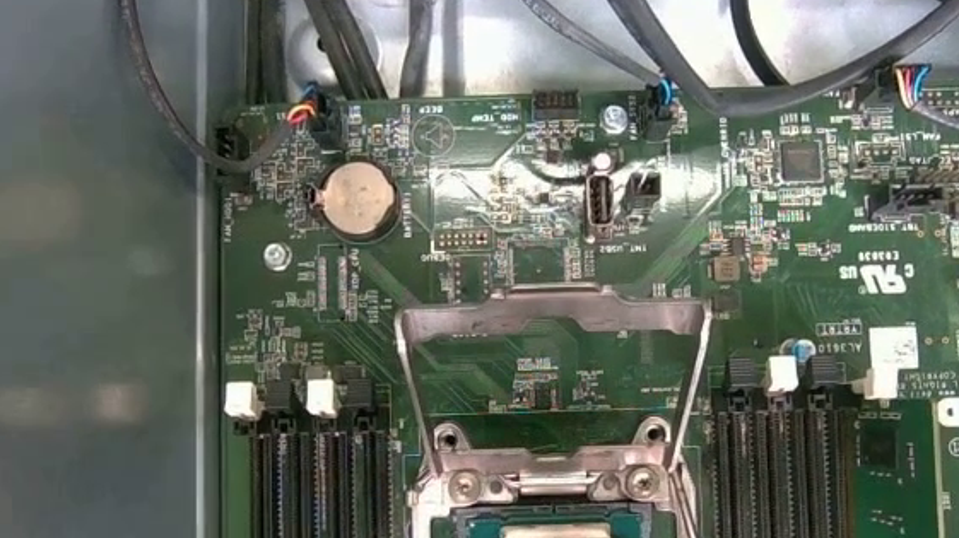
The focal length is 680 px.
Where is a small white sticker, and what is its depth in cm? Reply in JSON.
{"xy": [894, 344], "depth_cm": 18.4}
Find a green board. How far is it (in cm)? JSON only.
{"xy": [780, 224], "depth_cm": 18.7}
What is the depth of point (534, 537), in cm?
17.5
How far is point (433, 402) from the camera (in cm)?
18.5
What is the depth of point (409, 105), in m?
0.190
